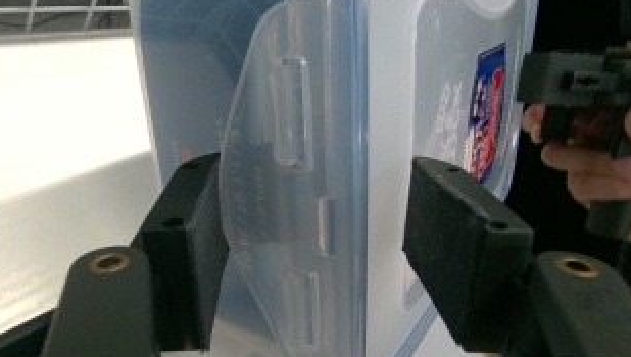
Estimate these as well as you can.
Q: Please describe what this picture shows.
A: The picture shows two black gripper fingers positioned on either side of a translucent plastic container with a clip-on lid, with a hand and another black device visible at the right.
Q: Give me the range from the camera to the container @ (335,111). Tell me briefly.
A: Roughly 99 mm from the viewpoint.
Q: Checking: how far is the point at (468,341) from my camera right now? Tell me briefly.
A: Estimated at 87 mm.
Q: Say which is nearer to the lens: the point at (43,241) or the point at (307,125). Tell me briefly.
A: Going with the point at (307,125).
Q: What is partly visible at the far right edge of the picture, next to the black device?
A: A person's hand
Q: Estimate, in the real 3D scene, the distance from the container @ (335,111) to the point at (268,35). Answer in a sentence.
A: I get 23 mm.
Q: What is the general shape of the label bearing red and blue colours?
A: Roughly rectangular
